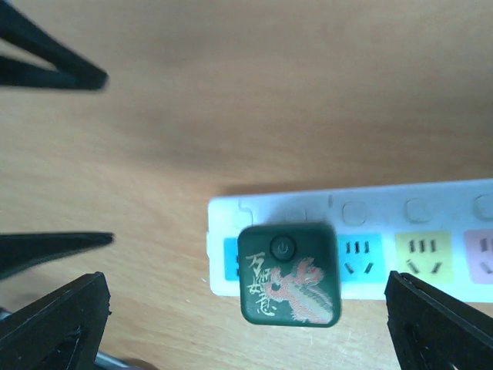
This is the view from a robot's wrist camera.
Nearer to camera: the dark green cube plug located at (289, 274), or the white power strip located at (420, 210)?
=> Of the dark green cube plug located at (289, 274) and the white power strip located at (420, 210), nearest the camera position is the dark green cube plug.
